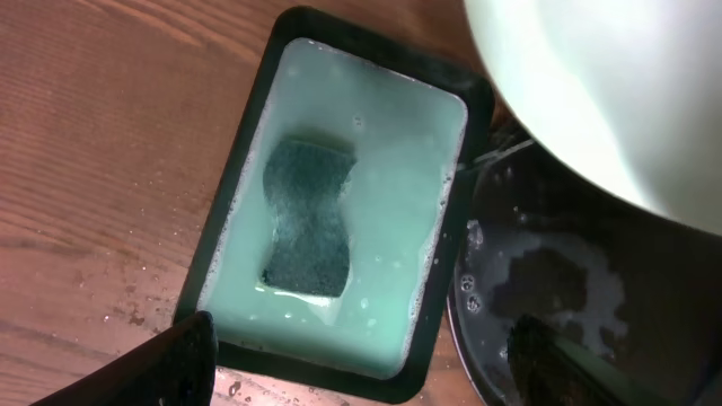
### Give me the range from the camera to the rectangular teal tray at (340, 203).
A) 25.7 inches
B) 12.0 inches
B) 12.0 inches

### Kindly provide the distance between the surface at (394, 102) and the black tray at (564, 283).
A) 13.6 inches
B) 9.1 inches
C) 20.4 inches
B) 9.1 inches

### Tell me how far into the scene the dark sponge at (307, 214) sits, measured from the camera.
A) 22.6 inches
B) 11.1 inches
B) 11.1 inches

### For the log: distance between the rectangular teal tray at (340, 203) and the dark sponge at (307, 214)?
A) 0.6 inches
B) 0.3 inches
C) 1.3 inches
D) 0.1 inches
C) 1.3 inches

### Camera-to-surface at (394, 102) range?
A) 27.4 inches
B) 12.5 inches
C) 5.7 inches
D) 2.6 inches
B) 12.5 inches

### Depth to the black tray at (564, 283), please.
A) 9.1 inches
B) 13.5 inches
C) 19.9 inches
B) 13.5 inches

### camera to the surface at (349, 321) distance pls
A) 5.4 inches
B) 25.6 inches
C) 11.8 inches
C) 11.8 inches

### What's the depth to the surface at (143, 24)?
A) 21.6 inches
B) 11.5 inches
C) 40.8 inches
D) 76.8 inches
B) 11.5 inches

